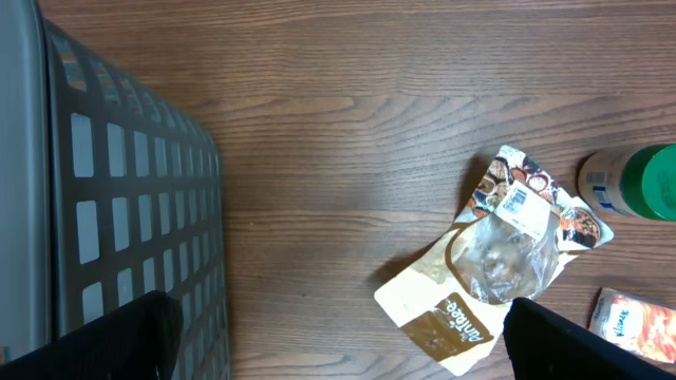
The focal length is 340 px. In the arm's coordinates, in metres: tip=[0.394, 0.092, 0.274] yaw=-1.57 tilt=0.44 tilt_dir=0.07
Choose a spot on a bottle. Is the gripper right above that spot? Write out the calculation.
Bottle: at (627, 173)
Spot straight below the gripper: (347, 217)
Offset right in the picture ≈ 0.242 m
Offset up in the picture ≈ 0.048 m
Picture right, in the arm's axes = (cos(yaw), sin(yaw)) = (cos(-1.57), sin(-1.57)) = (0.001, -1.000)
Picture up, in the arm's axes = (-sin(yaw), cos(yaw)) = (1.000, 0.001)
Move = offset right × picture right + offset up × picture up = 0.242 × (0.001, -1.000) + 0.048 × (1.000, 0.001) = (0.048, -0.242) m
Target = tip + move = (0.394, 0.092) + (0.048, -0.242) = (0.442, -0.150) m
Distance to move = √(0.048² + (-0.242)²) = 0.247 m
Lined up (within 0.02 m)? 0.247 ≥ 0.02, so no
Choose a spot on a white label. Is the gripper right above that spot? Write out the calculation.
White label: at (522, 210)
Spot straight below the gripper: (347, 217)
Offset right in the picture ≈ 0.164 m
Offset up in the picture ≈ 0.013 m
Picture right, in the arm's axes = (cos(yaw), sin(yaw)) = (cos(-1.57), sin(-1.57)) = (0.001, -1.000)
Picture up, in the arm's axes = (-sin(yaw), cos(yaw)) = (1.000, 0.001)
Move = offset right × picture right + offset up × picture up = 0.164 × (0.001, -1.000) + 0.013 × (1.000, 0.001) = (0.013, -0.164) m
Target = tip + move = (0.394, 0.092) + (0.013, -0.164) = (0.407, -0.072) m
Distance to move = √(0.013² + (-0.164)²) = 0.165 m
Lined up (within 0.02 m)? 0.165 ≥ 0.02, so no
